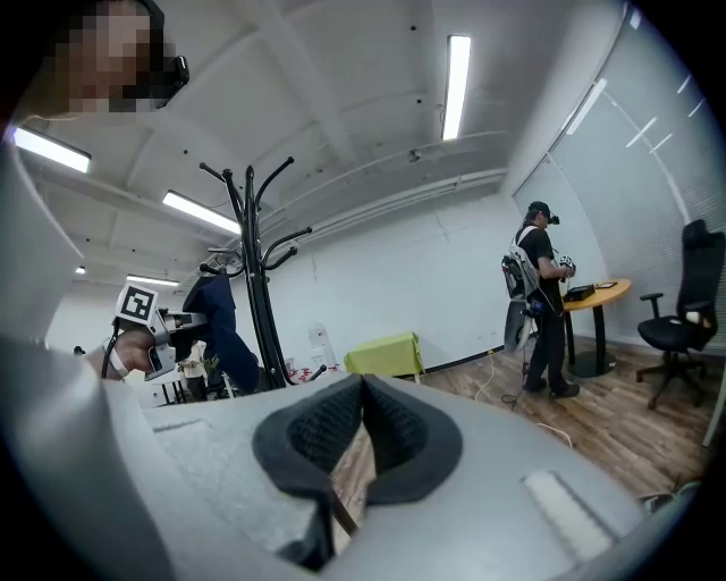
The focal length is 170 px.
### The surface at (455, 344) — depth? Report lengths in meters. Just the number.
2.50

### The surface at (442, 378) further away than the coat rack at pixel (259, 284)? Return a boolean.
true

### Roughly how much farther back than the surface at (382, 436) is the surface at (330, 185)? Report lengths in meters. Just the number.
2.65

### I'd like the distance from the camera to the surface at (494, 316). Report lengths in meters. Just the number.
2.37

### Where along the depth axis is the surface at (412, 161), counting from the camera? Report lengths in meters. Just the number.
1.87

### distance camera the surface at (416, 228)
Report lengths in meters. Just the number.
2.84

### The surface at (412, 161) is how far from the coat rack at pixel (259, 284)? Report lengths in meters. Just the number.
2.36

